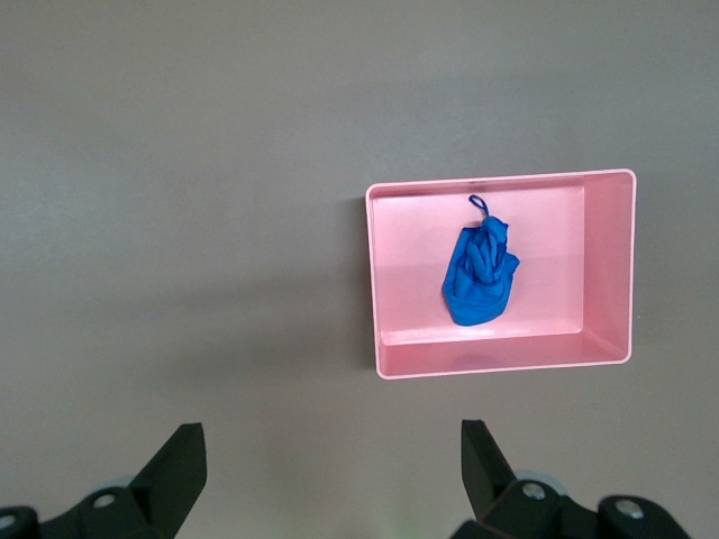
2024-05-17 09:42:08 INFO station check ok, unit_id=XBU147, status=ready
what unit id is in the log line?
the unit id is XBU147.
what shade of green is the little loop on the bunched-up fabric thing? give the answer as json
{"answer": "the loop isn't green, it's blue"}
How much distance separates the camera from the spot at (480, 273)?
Roughly 56.8 centimeters
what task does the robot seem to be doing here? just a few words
picking up or placing bunched fabric
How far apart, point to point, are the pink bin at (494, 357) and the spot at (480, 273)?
Roughly 11.4 centimeters
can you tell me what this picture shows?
a bunched-up blue fabric item with a small loop sits in a pink rectangular bin on a plain grey surface, with black gripper fingers at the bottom edge.
